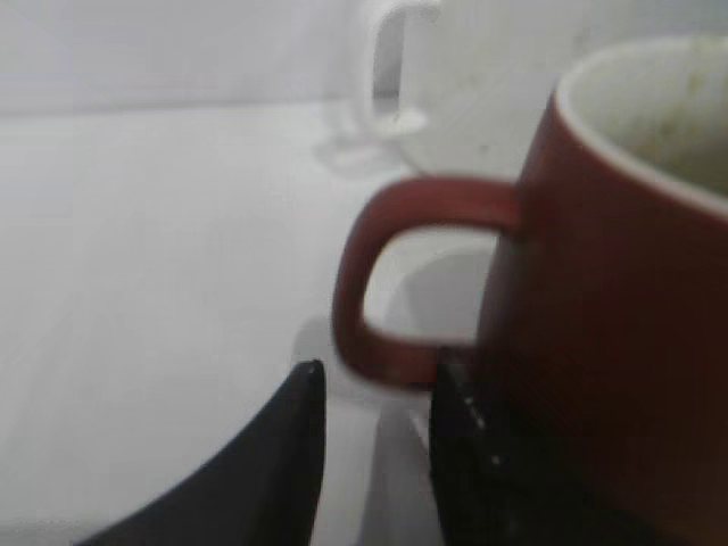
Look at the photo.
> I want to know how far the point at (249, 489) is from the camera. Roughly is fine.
3 in
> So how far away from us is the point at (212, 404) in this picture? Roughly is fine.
6 in
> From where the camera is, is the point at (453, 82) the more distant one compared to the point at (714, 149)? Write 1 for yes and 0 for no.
1
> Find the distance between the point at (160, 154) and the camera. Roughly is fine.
10 in
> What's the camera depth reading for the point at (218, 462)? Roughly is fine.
3 in
